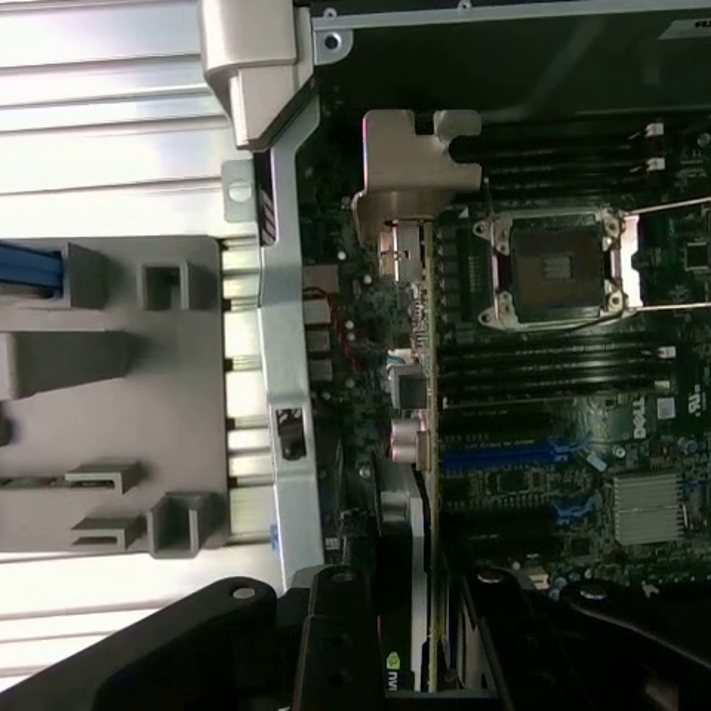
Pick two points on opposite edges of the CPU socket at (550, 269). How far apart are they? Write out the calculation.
Physical size ~ 7.7 cm
Opposite edges: (492, 271), (613, 267)
Size in the image = sqrt((613 - 492)**2 + (271 - 267)**2) = 121 px
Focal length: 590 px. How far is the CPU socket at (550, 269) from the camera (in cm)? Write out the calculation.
Distance from the camera = focal length * physical size / size in the image = 590 * 7.7 / 121 = 37.5 cm
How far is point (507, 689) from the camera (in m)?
0.073
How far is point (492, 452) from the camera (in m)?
0.373
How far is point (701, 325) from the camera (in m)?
0.372
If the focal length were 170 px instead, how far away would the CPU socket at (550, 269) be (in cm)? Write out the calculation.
Distance from the camera = focal length * physical size / size in the image = 170 * 7.7 / 121 = 10.8 cm
